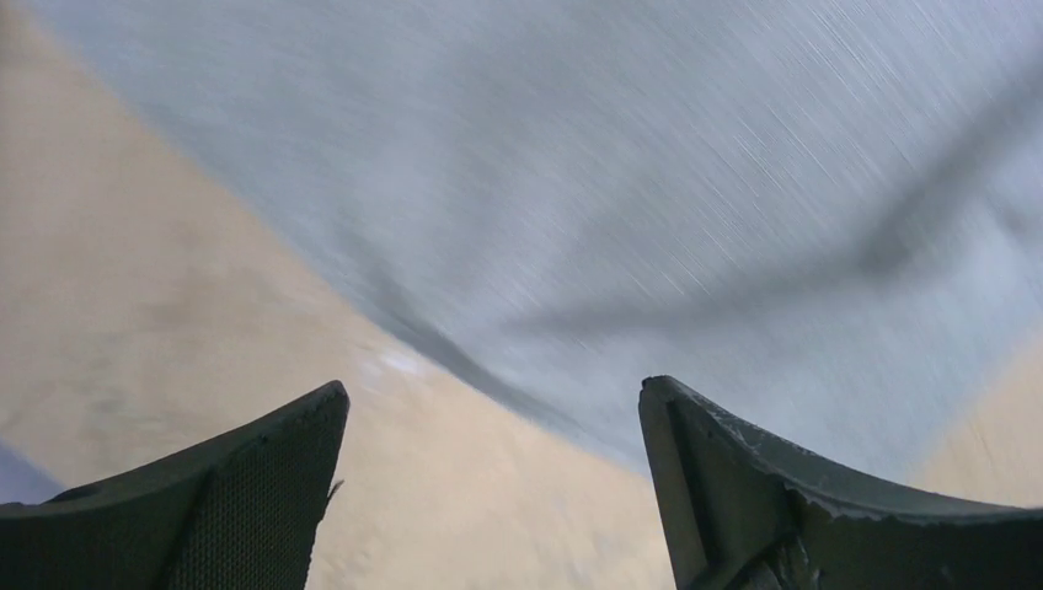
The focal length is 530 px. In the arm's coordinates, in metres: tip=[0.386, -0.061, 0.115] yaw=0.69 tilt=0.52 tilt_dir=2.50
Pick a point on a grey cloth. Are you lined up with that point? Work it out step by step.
Grey cloth: pixel (618, 191)
Spot straight below the gripper: (541, 282)
Offset right in the picture ≈ 0.032 m
Offset up in the picture ≈ 0.042 m
Picture right, in the arm's axes = (cos(yaw), sin(yaw)) = (cos(0.69), sin(0.69)) = (0.771, 0.637)
Picture up, in the arm's axes = (-sin(yaw), cos(yaw)) = (-0.637, 0.771)
Move = offset right · picture right + offset up · picture up = 0.032 · (0.771, 0.637) + 0.042 · (-0.637, 0.771) = (-0.002, 0.053) m
Goal = tip + move = (0.386, -0.061) + (-0.002, 0.053) = (0.384, -0.008) m
Length of the move = √((-0.002)² + 0.053²) = 0.053 m
Lined up (within 0.02 m)? 0.053 ≥ 0.02, so no
